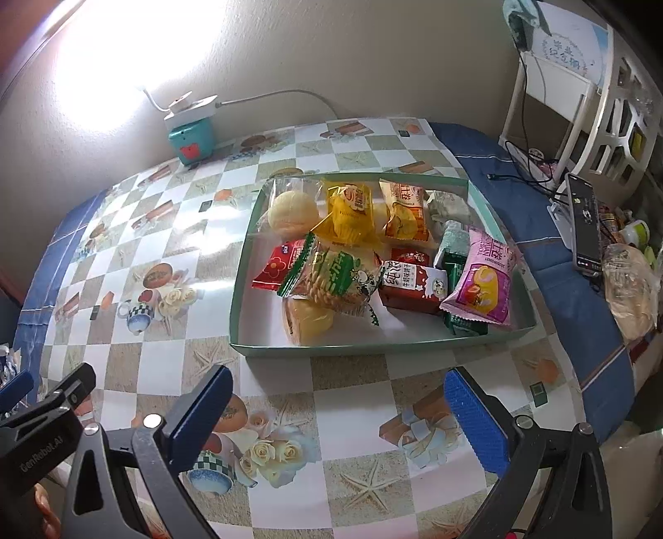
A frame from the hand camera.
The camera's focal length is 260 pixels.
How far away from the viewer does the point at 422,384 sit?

Approximately 0.204 meters

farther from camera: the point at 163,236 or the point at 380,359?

The point at 163,236

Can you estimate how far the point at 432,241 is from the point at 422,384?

Approximately 0.146 meters

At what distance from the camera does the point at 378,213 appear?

Approximately 0.283 meters

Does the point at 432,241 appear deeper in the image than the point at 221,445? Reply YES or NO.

YES

